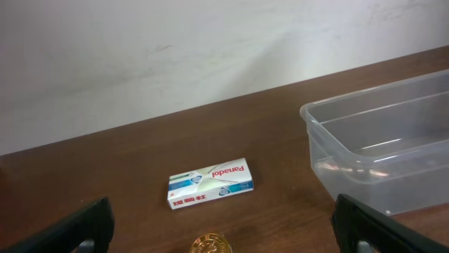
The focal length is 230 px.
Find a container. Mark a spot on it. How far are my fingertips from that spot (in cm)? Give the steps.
Where the fingertips would meet: pixel (223, 207), depth ~ 9.5 cm
Container: pixel (337, 161), depth ~ 24.5 cm
Ahead = object depth - fingertip depth = 24.5 - 9.5 = 15.0 cm
Right of the fingertips ~ 12.1 cm
Down from the fingertips ~ 0.4 cm
Straight-line distance = sqrt(ahead**2 + right**2 + down**2) = sqrt(15.0**2 + 12.1**2 + 0.4**2) = 19.3 cm
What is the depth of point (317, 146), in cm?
29.0
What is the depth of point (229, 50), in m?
0.58
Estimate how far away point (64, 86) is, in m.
0.57
